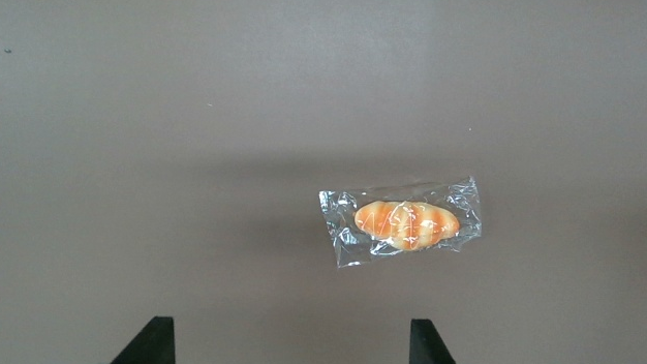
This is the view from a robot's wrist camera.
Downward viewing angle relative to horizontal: 78°
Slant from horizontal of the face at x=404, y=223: 9°
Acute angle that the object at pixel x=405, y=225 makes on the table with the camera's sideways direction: 2°
